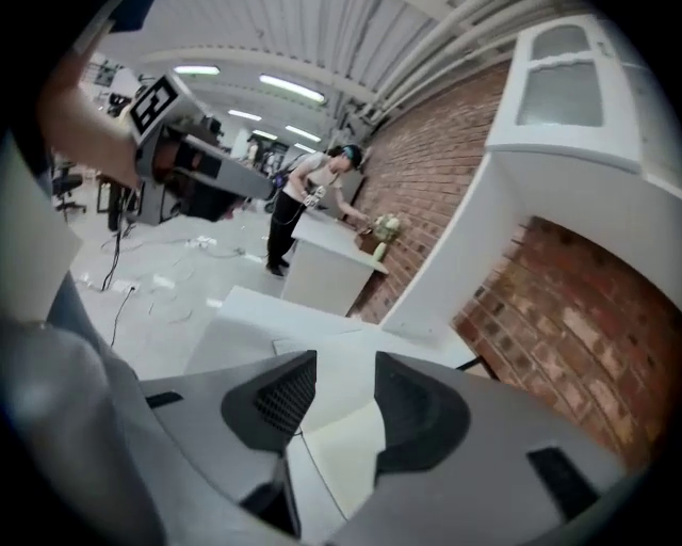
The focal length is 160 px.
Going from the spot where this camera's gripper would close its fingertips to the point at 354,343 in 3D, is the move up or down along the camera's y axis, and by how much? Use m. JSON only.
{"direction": "down", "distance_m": 0.096}

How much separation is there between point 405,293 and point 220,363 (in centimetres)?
37.3

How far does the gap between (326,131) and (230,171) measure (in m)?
3.957

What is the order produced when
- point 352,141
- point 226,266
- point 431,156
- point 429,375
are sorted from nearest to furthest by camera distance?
1. point 429,375
2. point 431,156
3. point 226,266
4. point 352,141

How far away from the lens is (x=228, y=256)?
1.564 metres

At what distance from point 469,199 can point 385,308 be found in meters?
0.710

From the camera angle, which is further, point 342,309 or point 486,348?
point 342,309

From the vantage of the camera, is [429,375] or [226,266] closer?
[429,375]

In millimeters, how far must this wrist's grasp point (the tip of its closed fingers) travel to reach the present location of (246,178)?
164

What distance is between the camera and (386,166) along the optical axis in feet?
5.032

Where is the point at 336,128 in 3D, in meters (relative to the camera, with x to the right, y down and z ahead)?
(-0.166, -3.042, 2.712)

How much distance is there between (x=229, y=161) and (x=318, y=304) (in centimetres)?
96.8

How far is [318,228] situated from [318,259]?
321 millimetres

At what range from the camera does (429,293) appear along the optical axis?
1.215 ft

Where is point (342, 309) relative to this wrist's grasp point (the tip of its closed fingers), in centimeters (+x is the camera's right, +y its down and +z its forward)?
(-0.3, 19.8, 96.9)

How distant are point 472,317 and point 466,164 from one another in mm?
728

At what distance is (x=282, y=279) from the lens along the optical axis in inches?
67.79

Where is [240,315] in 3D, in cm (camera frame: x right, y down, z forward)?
(-17.9, 7.3, 24.4)

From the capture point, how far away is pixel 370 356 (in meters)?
0.307

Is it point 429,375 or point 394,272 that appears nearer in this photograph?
point 429,375

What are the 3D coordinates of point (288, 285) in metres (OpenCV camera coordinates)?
(-0.329, 0.073, 0.915)

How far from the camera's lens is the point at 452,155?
692mm

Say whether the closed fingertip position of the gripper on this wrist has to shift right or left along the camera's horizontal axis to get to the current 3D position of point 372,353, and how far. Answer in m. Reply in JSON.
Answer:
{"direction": "right", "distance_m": 0.067}

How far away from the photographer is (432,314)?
412mm

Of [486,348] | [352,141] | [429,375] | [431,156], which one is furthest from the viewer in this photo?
[352,141]

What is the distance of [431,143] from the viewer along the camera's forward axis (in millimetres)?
897

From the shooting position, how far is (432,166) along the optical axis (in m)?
0.841
